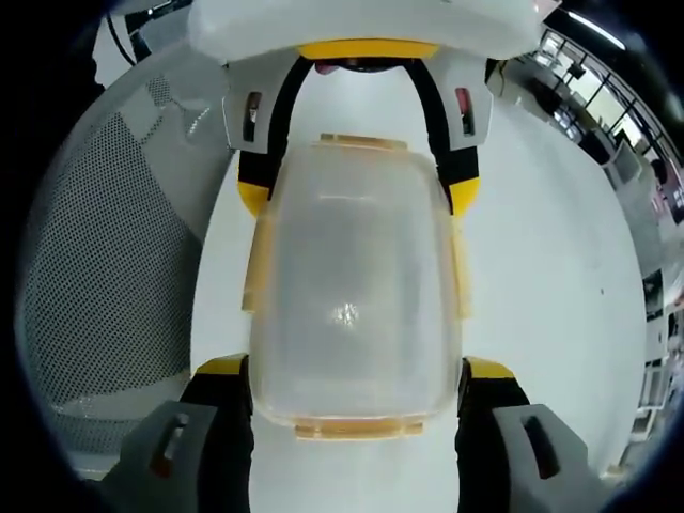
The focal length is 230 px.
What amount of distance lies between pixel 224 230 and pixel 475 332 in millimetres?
252

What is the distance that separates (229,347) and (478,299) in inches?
8.85

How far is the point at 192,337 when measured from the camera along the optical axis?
155 millimetres

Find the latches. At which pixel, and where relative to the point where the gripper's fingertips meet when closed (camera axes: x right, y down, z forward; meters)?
(360,429), offset (-0.005, 0.057, -0.009)

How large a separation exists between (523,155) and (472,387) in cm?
39.9

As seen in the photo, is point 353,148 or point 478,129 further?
point 353,148

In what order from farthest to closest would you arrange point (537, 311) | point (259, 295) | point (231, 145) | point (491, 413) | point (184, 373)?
point (537, 311) > point (184, 373) > point (259, 295) > point (231, 145) > point (491, 413)

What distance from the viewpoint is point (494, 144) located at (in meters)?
0.28

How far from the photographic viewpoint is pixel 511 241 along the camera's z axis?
21.5cm

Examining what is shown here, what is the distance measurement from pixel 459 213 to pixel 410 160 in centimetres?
6.6

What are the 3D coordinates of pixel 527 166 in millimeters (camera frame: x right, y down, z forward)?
(301, -160, 275)

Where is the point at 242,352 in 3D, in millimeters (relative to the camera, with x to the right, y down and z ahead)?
(-88, 75, 157)

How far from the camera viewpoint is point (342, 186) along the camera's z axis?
177 mm

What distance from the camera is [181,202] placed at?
189 millimetres

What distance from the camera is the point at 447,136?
0.09 metres

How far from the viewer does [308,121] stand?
24.9 cm

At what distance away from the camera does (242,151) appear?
0.326 ft

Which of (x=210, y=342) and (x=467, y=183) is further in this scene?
(x=210, y=342)
